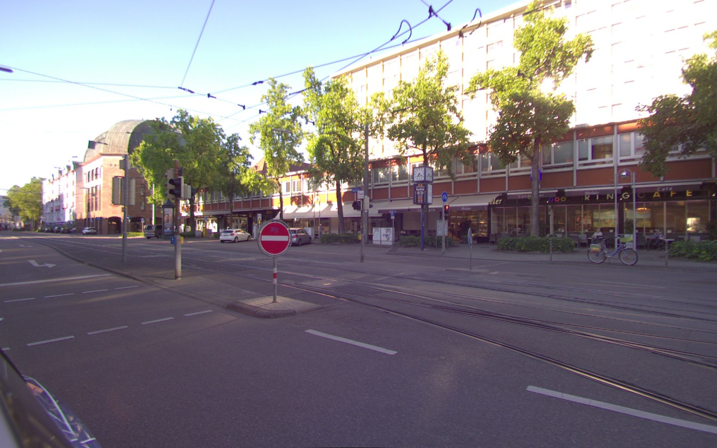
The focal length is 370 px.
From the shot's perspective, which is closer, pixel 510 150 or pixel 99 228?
pixel 510 150

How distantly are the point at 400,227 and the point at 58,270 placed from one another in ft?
91.9

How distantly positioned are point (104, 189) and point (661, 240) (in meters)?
88.5

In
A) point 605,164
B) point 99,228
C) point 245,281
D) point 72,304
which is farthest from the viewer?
point 99,228

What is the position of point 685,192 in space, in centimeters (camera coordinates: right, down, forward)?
(2005, -176, 2246)

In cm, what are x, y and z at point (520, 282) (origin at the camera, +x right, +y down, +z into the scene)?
(468, 162, 1038)

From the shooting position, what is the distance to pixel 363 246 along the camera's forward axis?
3225 centimetres

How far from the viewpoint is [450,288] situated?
921 centimetres

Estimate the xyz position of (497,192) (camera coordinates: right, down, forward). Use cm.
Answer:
(1109, -223, 2852)

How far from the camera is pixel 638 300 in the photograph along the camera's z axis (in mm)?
7556

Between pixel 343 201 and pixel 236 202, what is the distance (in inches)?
993

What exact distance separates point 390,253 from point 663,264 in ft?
44.8

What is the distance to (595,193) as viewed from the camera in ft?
79.1

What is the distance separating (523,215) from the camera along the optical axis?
1386 inches

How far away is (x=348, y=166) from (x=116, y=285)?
21930 millimetres

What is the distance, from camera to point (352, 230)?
141 feet

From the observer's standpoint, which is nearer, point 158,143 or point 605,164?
point 605,164

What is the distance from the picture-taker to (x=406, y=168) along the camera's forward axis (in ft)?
114

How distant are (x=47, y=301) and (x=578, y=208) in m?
29.4

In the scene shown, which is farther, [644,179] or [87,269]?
[644,179]

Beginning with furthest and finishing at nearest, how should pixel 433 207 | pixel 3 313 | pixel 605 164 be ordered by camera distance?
1. pixel 433 207
2. pixel 605 164
3. pixel 3 313

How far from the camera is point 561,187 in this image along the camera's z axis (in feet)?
83.3

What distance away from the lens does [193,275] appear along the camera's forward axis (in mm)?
11773
